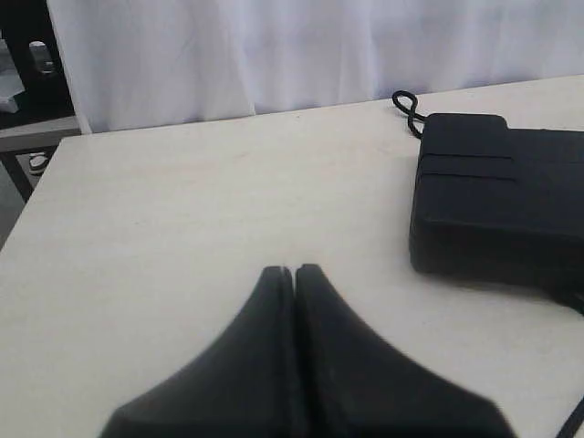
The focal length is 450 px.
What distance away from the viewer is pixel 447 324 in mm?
333

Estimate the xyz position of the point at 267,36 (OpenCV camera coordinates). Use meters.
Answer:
(-0.030, -0.218, 0.608)

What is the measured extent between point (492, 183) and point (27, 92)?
722 millimetres

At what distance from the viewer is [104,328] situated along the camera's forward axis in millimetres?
344

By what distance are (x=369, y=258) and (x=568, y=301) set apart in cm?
15.2

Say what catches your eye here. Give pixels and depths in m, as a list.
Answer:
- case (502, 205): 0.347 m

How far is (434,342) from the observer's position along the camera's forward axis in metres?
0.320

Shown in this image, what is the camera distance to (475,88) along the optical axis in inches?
27.93

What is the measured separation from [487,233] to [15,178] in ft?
2.241

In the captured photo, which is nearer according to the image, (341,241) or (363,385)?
(363,385)

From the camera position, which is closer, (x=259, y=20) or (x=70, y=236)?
(x=70, y=236)

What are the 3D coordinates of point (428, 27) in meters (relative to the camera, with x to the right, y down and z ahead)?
(0.196, -0.243, 0.644)

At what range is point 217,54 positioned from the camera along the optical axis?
1.971ft

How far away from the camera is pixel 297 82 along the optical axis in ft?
2.149

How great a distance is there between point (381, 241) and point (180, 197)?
0.223m

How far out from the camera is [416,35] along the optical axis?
64.8cm

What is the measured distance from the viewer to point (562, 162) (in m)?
0.393

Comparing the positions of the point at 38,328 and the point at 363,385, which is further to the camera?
the point at 38,328
